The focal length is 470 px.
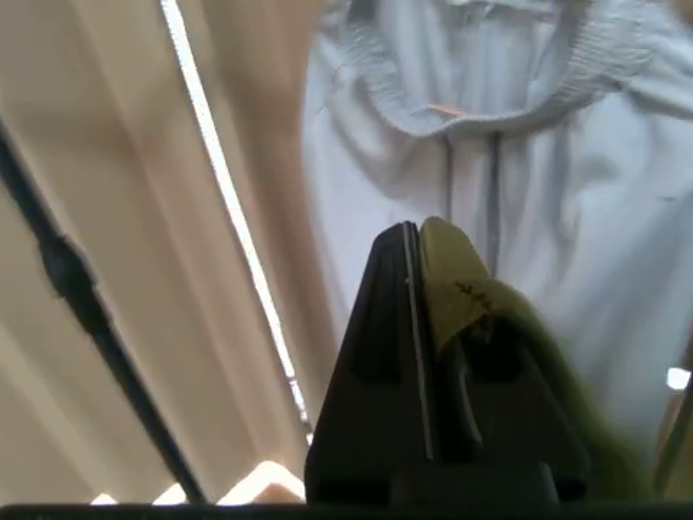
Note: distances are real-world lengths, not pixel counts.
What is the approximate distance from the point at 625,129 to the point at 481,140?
0.339ft

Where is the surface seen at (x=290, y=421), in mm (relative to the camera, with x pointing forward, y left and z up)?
(914, 106, -311)

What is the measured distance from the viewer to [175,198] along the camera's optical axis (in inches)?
26.36

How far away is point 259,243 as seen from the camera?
0.704 metres

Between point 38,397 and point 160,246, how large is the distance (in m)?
0.411

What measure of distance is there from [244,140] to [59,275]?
0.943ft

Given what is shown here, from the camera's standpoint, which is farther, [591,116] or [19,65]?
[19,65]

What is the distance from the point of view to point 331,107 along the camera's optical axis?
19.64 inches

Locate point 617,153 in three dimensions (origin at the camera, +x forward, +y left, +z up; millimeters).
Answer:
(245, -149, 59)

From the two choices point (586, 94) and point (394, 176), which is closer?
point (586, 94)

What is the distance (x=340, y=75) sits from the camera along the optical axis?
0.475m

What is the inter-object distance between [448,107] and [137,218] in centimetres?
45.5

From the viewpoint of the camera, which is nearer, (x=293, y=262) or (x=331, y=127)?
(x=331, y=127)

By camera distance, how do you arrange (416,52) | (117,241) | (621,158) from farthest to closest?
(117,241), (416,52), (621,158)

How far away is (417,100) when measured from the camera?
396 millimetres

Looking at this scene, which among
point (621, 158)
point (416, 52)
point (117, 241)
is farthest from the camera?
point (117, 241)

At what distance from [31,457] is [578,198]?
1.071 meters

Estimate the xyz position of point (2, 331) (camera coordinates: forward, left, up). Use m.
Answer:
(0.752, 0.526, -0.110)

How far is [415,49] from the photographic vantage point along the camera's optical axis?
39.9cm

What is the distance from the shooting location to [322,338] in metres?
0.821

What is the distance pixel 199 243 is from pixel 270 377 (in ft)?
0.939

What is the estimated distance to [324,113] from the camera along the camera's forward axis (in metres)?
0.526

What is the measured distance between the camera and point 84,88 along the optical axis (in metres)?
0.544
